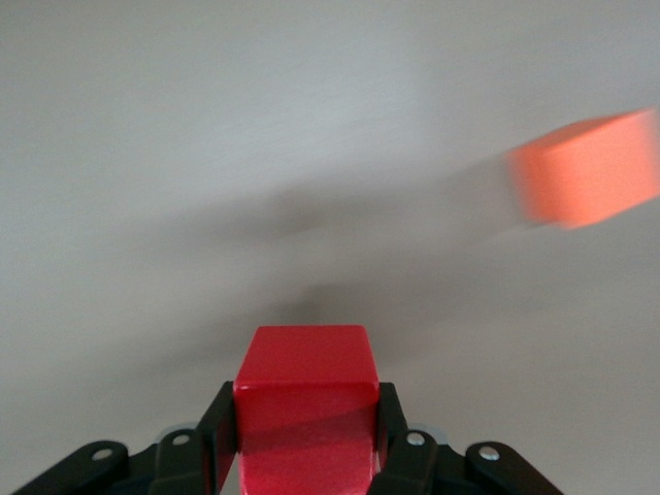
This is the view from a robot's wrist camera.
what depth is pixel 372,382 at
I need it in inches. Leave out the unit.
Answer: 5.4
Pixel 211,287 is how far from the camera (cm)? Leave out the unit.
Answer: 27.0
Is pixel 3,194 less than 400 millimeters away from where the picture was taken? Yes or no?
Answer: Yes.
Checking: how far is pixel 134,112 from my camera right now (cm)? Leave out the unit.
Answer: 24.6
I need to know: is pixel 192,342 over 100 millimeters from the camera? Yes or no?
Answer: Yes.
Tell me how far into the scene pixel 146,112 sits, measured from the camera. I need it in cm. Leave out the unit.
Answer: 24.7
